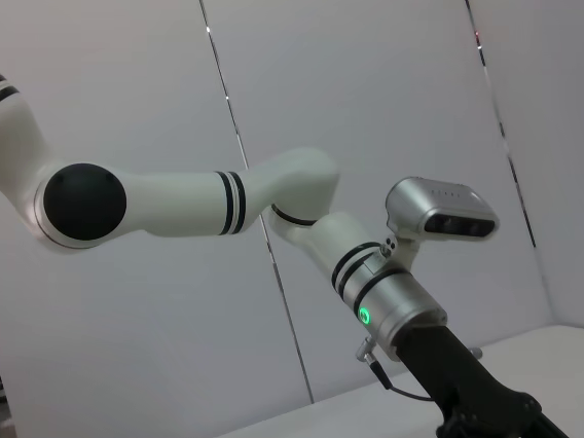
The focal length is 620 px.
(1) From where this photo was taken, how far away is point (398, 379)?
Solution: 92.0 cm.
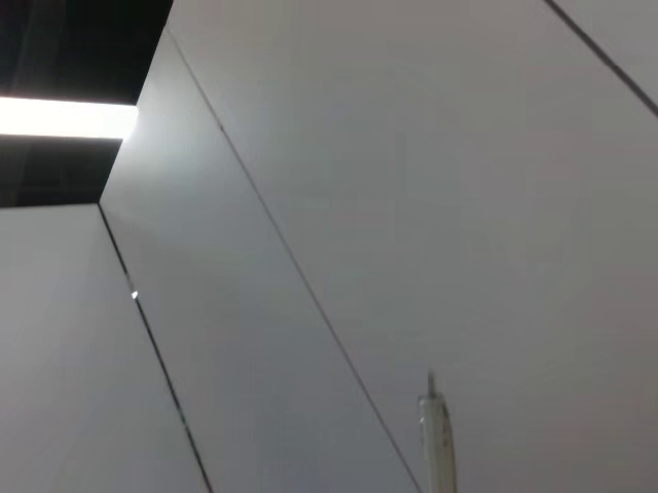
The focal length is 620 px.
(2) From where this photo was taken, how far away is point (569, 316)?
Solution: 51.5 cm.
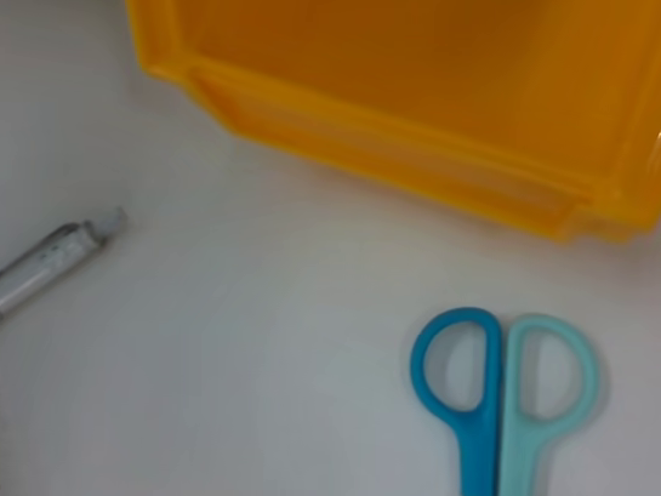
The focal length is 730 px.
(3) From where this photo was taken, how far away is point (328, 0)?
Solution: 26.4 cm.
